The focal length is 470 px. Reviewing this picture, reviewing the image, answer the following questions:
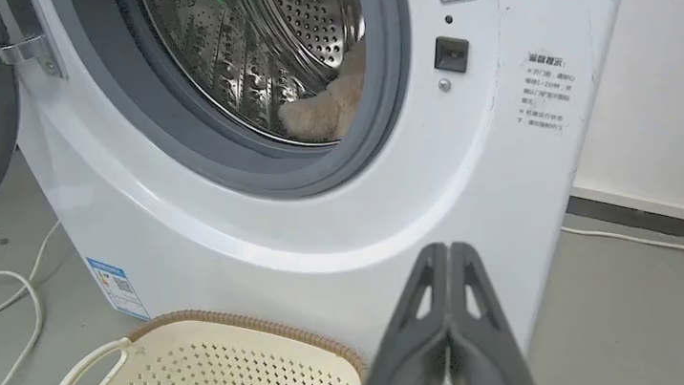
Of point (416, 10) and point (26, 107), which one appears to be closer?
point (416, 10)

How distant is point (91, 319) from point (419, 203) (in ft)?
2.13

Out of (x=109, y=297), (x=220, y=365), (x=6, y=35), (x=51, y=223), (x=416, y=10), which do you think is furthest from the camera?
(x=51, y=223)

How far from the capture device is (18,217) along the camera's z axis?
1071 mm

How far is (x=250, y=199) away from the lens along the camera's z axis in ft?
1.66

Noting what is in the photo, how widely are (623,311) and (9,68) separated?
2.765 ft

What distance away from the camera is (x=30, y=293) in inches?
34.23

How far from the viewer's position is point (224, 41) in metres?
0.63

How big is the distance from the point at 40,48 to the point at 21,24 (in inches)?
0.97

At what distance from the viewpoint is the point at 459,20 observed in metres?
0.30

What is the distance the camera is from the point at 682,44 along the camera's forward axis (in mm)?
650

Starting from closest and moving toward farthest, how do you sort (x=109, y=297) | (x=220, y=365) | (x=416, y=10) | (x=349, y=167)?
(x=416, y=10), (x=349, y=167), (x=220, y=365), (x=109, y=297)

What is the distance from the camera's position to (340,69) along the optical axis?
2.389 feet

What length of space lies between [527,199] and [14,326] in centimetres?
83.9

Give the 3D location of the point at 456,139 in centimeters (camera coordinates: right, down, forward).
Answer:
(8.5, -4.1, 34.8)

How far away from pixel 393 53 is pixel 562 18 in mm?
120

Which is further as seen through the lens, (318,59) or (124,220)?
(318,59)

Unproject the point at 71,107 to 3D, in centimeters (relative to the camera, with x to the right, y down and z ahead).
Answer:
(-28.1, -8.8, 55.7)

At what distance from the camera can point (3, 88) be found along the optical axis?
0.51 metres

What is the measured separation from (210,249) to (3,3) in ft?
0.95

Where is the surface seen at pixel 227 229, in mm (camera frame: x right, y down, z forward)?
(-124, 42, 546)

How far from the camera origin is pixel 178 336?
59.3cm

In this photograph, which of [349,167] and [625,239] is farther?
[625,239]
